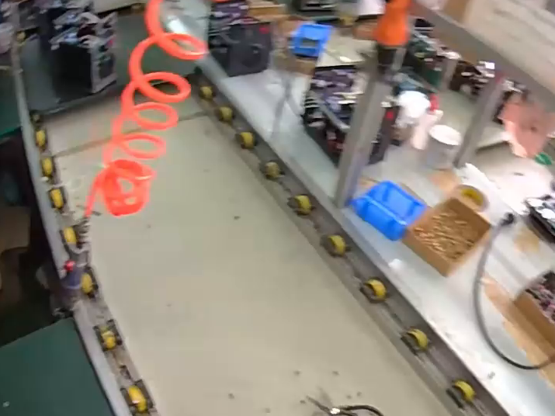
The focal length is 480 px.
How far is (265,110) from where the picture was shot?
140.6 cm

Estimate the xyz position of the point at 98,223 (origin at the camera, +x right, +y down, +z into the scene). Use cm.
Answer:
(-45.0, 2.8, 113.5)

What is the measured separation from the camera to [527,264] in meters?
1.086

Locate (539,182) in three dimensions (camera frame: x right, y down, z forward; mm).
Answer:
(875, -108, 1437)

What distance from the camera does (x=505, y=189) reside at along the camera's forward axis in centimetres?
130.3

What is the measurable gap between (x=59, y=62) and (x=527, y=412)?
1.725 m

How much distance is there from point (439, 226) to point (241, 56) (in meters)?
0.809

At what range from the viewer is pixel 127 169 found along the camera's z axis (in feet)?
2.224

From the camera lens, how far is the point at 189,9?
5.805 feet

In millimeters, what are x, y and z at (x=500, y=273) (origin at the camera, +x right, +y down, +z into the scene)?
(538, 152, 1058)

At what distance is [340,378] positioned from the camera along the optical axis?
0.891m

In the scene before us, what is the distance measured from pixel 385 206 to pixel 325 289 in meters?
0.240

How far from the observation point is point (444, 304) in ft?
3.155

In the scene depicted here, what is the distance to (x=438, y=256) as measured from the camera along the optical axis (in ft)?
3.366

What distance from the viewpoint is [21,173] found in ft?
6.234
